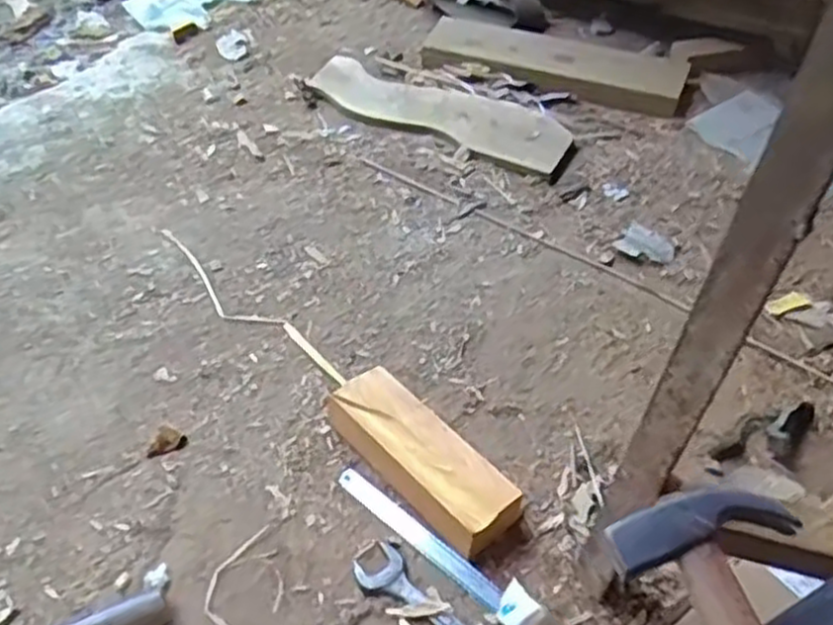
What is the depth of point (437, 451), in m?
0.754
